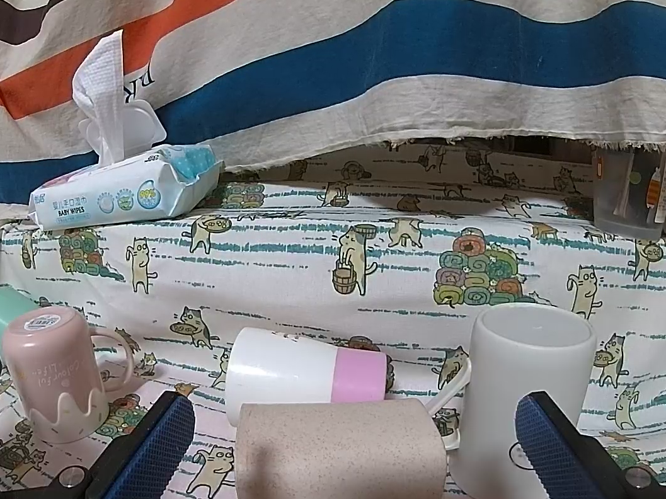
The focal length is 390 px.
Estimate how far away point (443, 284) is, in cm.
29.6
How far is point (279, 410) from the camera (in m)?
0.194
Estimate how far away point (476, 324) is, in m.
0.209
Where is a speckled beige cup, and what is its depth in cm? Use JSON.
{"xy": [341, 471], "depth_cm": 16.3}
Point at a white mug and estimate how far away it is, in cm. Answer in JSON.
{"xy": [516, 371], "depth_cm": 18.0}
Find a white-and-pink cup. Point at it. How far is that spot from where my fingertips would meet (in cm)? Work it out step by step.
Where the fingertips would meet: at (360, 388), depth ~ 12.9 cm
White-and-pink cup: at (307, 370), depth ~ 24.9 cm
Forward = object depth - fingertip depth = 24.9 - 12.9 = 12.0 cm
Right of the fingertips ~ -3.4 cm
Down from the fingertips ~ 2.2 cm
Distance = sqrt(forward**2 + right**2 + down**2) = sqrt(12.0**2 + (-3.4)**2 + 2.2**2) = 12.7 cm
